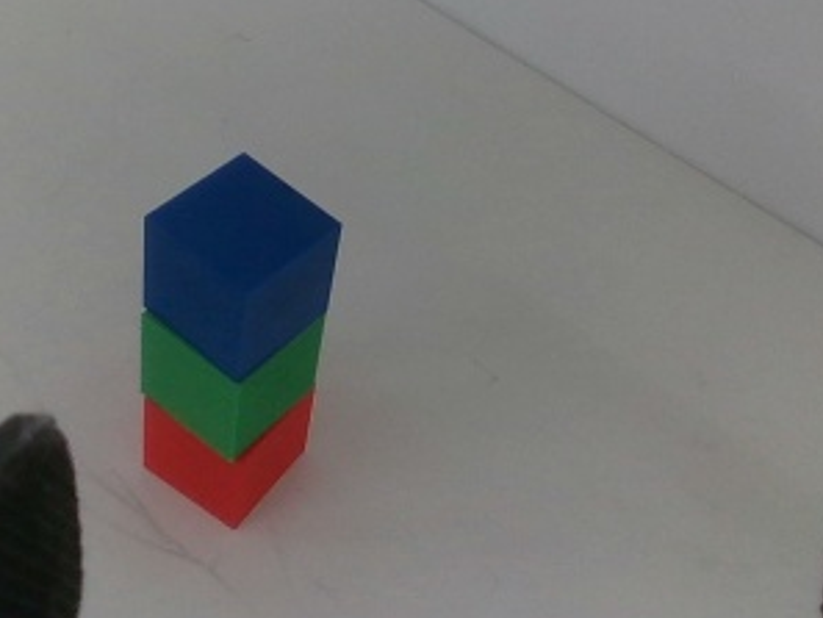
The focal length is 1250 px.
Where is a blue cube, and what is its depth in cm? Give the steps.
Location: (239, 239)
Endpoints: (177, 334), (297, 192)
Span in pixels = √((297 − 177)² + (334 − 192)²) = 186 px
Real span ≈ 6.7 cm
Depth = focal length × real span / span in pixels = 1250 × 6.7 / 186 = 45.0 cm
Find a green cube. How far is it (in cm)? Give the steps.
Location: (220, 405)
Endpoints: (143, 383), (309, 389)
Span in pixels = √((309 − 143)² + (389 − 383)²) = 166 px
Real span ≈ 6.5 cm
Depth = focal length × real span / span in pixels = 1250 × 6.5 / 166 = 48.9 cm
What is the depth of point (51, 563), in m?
0.107
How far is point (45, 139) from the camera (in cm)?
65.6
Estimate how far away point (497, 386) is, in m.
0.593
